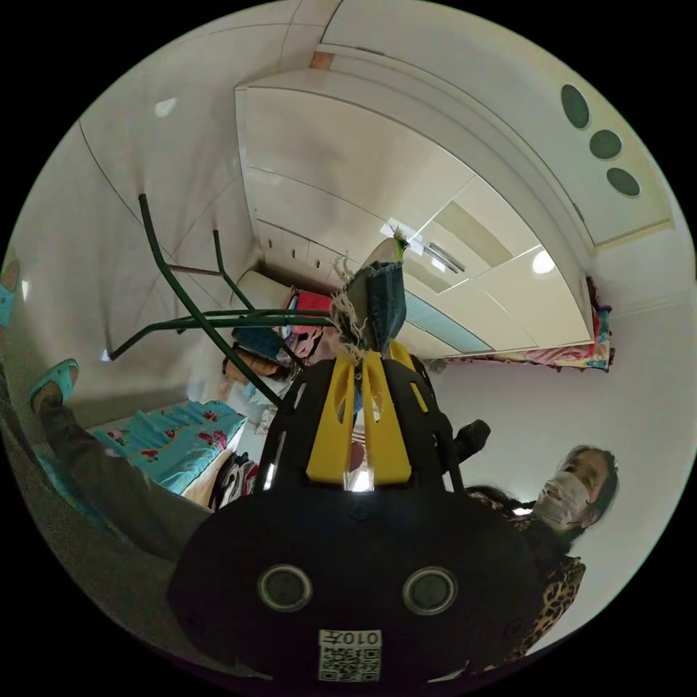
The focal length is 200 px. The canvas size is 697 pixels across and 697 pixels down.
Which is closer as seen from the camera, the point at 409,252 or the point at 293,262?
the point at 409,252

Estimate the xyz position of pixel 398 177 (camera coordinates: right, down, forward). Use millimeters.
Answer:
(176, -665, 572)

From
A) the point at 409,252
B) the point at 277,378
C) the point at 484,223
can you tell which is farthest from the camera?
the point at 277,378

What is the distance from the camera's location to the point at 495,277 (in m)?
0.85

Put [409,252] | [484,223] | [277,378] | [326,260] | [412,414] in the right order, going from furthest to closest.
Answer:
[277,378]
[326,260]
[409,252]
[484,223]
[412,414]

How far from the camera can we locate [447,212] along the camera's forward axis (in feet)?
2.10

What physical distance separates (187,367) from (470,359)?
2954 millimetres

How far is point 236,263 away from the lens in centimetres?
131.6

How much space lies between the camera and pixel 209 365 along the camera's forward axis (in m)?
1.63

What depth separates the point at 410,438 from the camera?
0.07 m

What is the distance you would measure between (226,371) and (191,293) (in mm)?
1323

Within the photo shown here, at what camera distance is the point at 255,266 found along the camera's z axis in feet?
5.47

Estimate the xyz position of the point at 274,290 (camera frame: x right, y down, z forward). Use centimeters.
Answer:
(-63.9, -54.9, 158.8)

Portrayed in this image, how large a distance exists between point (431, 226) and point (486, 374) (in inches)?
83.61

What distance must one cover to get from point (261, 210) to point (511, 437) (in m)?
2.90

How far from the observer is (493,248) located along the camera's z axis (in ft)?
2.28

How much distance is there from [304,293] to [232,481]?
149.9cm

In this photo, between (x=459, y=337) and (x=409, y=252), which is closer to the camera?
(x=409, y=252)

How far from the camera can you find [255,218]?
1.10 metres

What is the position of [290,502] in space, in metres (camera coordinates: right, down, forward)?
(-0.017, 0.042, 0.048)

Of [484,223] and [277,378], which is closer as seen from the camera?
[484,223]

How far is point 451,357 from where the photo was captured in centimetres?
242.2

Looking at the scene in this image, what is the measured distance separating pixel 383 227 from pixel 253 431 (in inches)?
108.09
